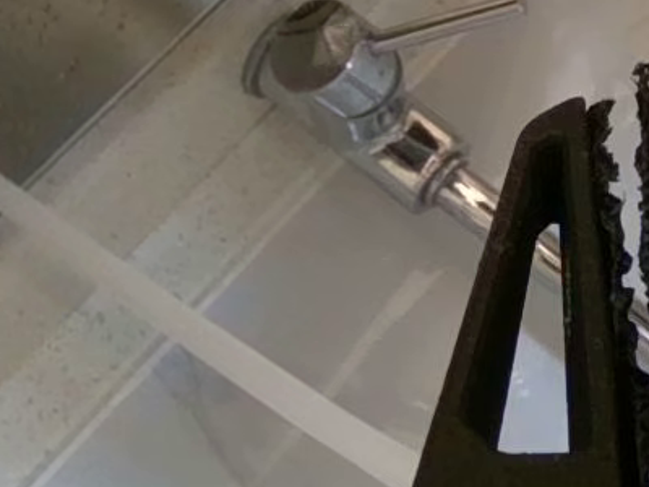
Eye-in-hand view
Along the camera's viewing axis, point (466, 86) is 56 centimetres out.
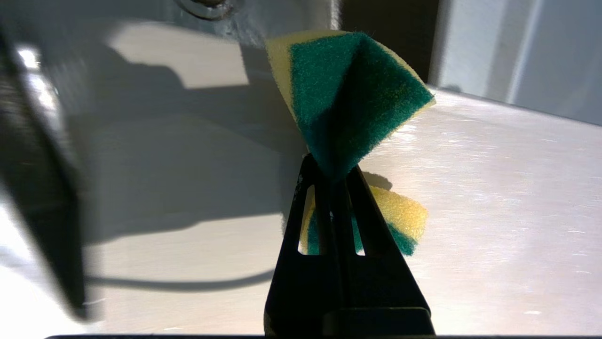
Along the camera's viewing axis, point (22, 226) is 21 centimetres out.
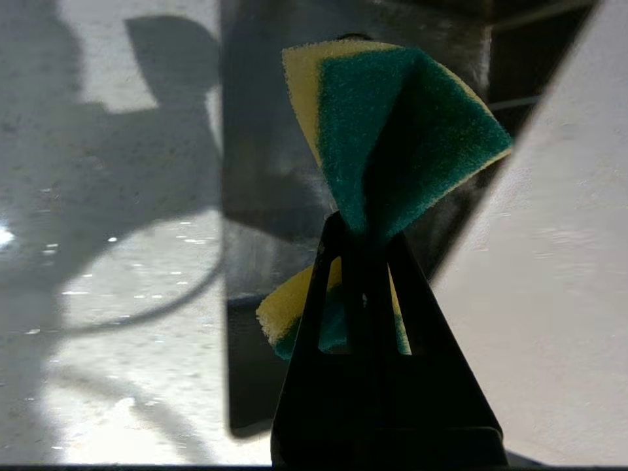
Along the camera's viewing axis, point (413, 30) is 58 centimetres out.
